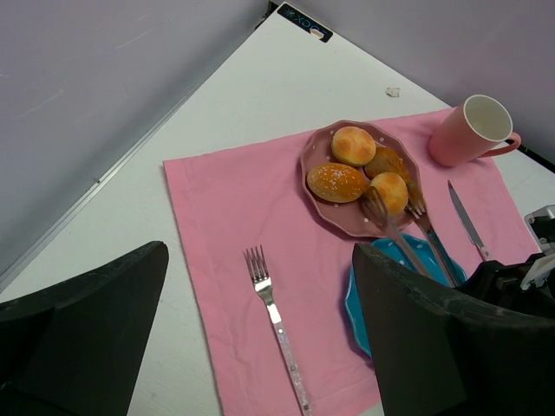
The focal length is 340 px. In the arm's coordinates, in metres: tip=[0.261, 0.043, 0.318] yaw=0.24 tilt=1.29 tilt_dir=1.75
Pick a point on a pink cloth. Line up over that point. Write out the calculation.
Pink cloth: at (238, 198)
Where the gripper would land: (211, 316)
Gap right in the image ≈ 0.026 m
Gap up in the image ≈ 0.160 m
Image right, in the arm's axes = (cos(yaw), sin(yaw)) = (cos(0.24), sin(0.24)) = (0.971, 0.238)
Image up, in the arm's axes = (-sin(yaw), cos(yaw)) = (-0.238, 0.971)
Move = gap right × image right + gap up × image up = 0.026 × (0.971, 0.238) + 0.160 × (-0.238, 0.971) = (-0.013, 0.162) m
New position = tip + move = (0.261, 0.043) + (-0.013, 0.162) = (0.248, 0.205) m
Length of the move = √((-0.013)² + 0.162²) = 0.163 m
Lined up already (within 0.02 m)? 0.163 ≥ 0.02, so no
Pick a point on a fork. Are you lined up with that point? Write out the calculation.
Fork: at (255, 259)
Where the gripper would land: (211, 316)
Gap right in the image ≈ 0.052 m
Gap up in the image ≈ 0.075 m
Image right, in the arm's axes = (cos(yaw), sin(yaw)) = (cos(0.24), sin(0.24)) = (0.971, 0.238)
Image up, in the arm's axes = (-sin(yaw), cos(yaw)) = (-0.238, 0.971)
Move = gap right × image right + gap up × image up = 0.052 × (0.971, 0.238) + 0.075 × (-0.238, 0.971) = (0.033, 0.085) m
New position = tip + move = (0.261, 0.043) + (0.033, 0.085) = (0.294, 0.128) m
Length of the move = √(0.033² + 0.085²) = 0.091 m
Lined up (within 0.02 m)? 0.091 ≥ 0.02, so no
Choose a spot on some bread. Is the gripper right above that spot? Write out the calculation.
Bread: at (353, 145)
Where the gripper would land: (211, 316)
Gap right in the image ≈ 0.185 m
Gap up in the image ≈ 0.242 m
Image right, in the arm's axes = (cos(yaw), sin(yaw)) = (cos(0.24), sin(0.24)) = (0.971, 0.238)
Image up, in the arm's axes = (-sin(yaw), cos(yaw)) = (-0.238, 0.971)
Move = gap right × image right + gap up × image up = 0.185 × (0.971, 0.238) + 0.242 × (-0.238, 0.971) = (0.122, 0.279) m
New position = tip + move = (0.261, 0.043) + (0.122, 0.279) = (0.383, 0.322) m
Length of the move = √(0.122² + 0.279²) = 0.305 m
Lined up (within 0.02 m)? 0.305 ≥ 0.02, so no
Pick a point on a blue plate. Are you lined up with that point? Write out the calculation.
Blue plate: at (419, 246)
Where the gripper would land: (211, 316)
Gap right in the image ≈ 0.292 m
Gap up in the image ≈ 0.105 m
Image right, in the arm's axes = (cos(yaw), sin(yaw)) = (cos(0.24), sin(0.24)) = (0.971, 0.238)
Image up, in the arm's axes = (-sin(yaw), cos(yaw)) = (-0.238, 0.971)
Move = gap right × image right + gap up × image up = 0.292 × (0.971, 0.238) + 0.105 × (-0.238, 0.971) = (0.259, 0.171) m
New position = tip + move = (0.261, 0.043) + (0.259, 0.171) = (0.520, 0.214) m
Length of the move = √(0.259² + 0.171²) = 0.310 m
Lined up (within 0.02 m)? 0.310 ≥ 0.02, so no
